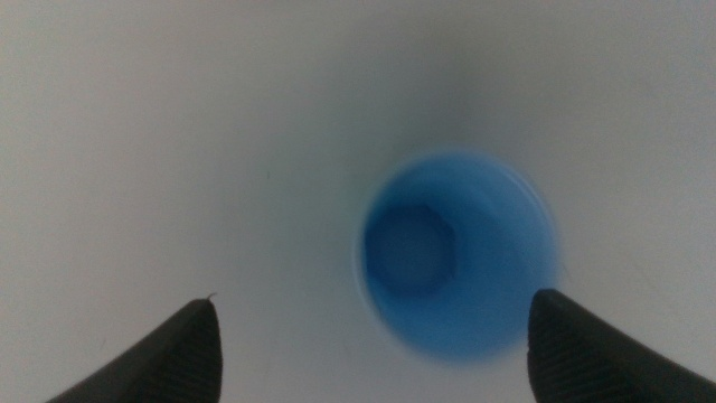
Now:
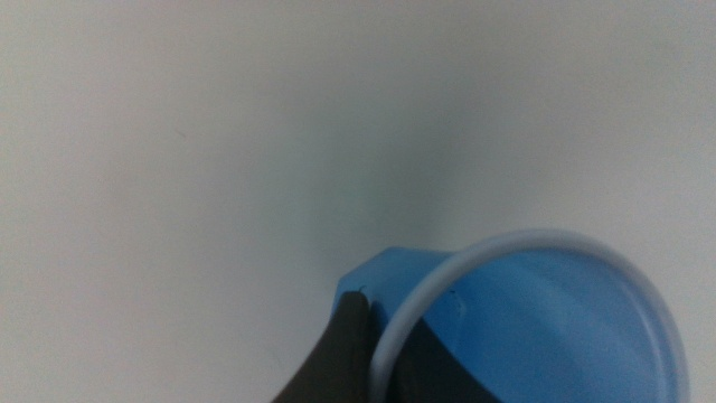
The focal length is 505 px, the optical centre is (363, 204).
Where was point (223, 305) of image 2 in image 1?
[326, 314]
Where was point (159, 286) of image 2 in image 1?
[278, 298]
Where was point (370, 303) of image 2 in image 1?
on the gripper
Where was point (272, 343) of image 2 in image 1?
[364, 345]
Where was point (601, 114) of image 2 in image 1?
[637, 152]
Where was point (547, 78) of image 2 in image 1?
[588, 123]
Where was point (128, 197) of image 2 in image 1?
[254, 230]
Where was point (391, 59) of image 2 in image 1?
[454, 114]
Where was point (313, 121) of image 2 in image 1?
[393, 166]
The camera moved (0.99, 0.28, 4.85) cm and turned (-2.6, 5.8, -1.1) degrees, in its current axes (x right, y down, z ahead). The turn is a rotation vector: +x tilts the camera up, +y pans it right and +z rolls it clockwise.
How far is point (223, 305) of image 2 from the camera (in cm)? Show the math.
In image 1: (326, 314)
Lens distortion: small
Without the rotation = (326, 314) rotated by (2.6, -5.8, 1.1) degrees = (273, 290)
Disparity in x = 273 - 223 = 50 px
Pixels from centre = 273 - 363 = -90 px
Depth = (focal length * move right - pixels from centre * move ahead) / disparity = (505 * 0.99 - (-90) * 4.85) / 50 = (499.95 - (-436.5)) / 50 = 936.45 / 50 = 18.7 cm
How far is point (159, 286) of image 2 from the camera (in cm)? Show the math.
In image 1: (278, 298)
Lens distortion: small
Without the rotation = (278, 298) rotated by (2.6, -5.8, 1.1) degrees = (224, 274)
Disparity in x = 224 - 159 = 65 px
Pixels from centre = 224 - 363 = -139 px
Depth = (focal length * move right - pixels from centre * move ahead) / disparity = (505 * 0.99 - (-139) * 4.85) / 65 = (499.95 - (-674.15)) / 65 = 1174.1 / 65 = 18.1 cm
